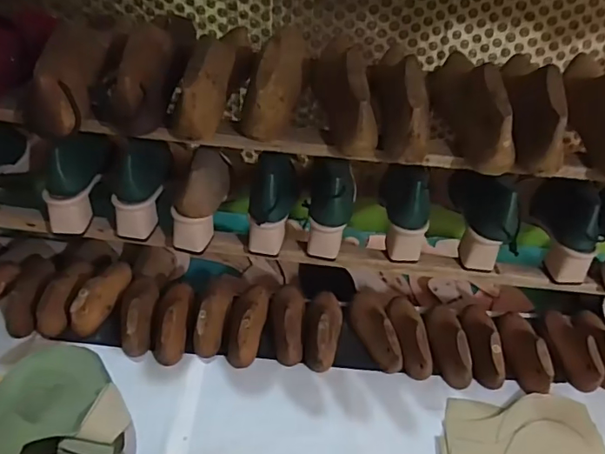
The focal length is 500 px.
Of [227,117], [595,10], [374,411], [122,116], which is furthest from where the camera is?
[595,10]

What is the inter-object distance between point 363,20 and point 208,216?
425mm

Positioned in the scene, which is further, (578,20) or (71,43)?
(578,20)

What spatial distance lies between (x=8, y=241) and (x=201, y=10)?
54.6cm

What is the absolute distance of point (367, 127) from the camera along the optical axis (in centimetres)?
54.9

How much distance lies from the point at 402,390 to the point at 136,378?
0.36m

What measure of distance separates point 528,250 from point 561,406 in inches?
17.75

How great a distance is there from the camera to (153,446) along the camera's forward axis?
623mm

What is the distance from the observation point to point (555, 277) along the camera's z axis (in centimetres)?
71.5

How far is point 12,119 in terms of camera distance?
0.62 metres

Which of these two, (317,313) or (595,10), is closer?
(317,313)

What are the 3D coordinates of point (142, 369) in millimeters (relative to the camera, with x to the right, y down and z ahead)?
(-221, 196, 698)

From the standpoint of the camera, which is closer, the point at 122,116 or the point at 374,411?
the point at 122,116

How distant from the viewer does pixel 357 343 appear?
2.443ft

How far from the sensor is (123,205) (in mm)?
696

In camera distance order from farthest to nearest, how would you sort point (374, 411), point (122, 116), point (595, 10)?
point (595, 10) → point (374, 411) → point (122, 116)

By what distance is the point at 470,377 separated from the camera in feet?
2.26

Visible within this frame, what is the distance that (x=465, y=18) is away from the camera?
0.82 meters

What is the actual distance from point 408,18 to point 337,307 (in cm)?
48.5

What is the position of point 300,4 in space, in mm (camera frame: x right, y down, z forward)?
(-3, -363, 821)

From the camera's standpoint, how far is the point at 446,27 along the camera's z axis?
83.0cm

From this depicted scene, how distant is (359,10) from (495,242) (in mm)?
435

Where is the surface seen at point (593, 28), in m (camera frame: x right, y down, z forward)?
(0.473, -0.323, 0.808)
